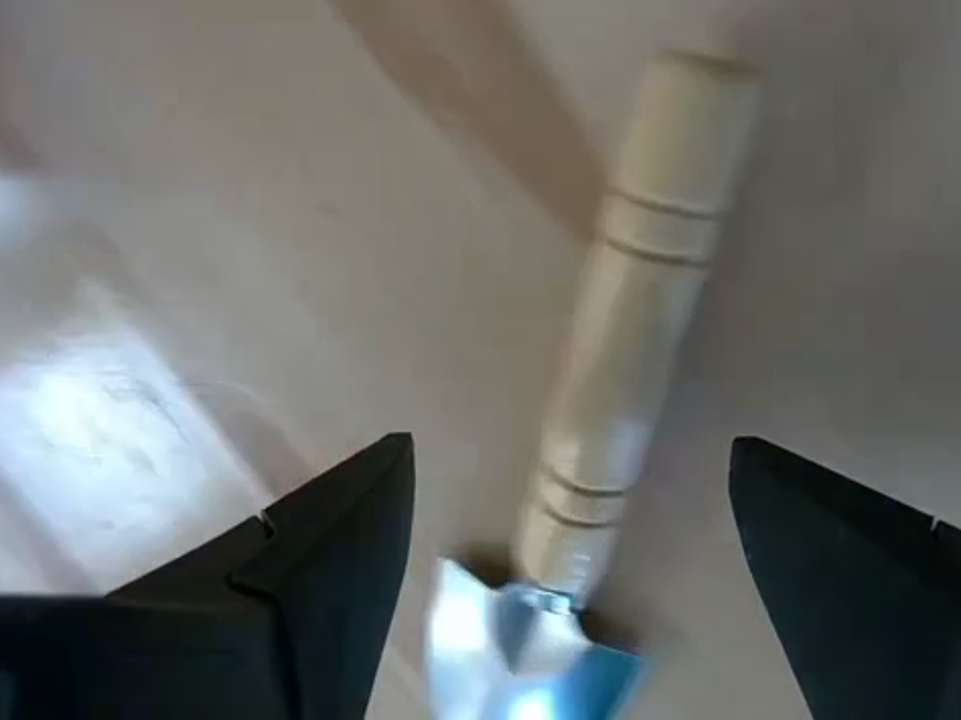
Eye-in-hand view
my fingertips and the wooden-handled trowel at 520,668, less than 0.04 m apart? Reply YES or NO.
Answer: NO.
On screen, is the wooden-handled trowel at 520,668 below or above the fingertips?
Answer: Below.
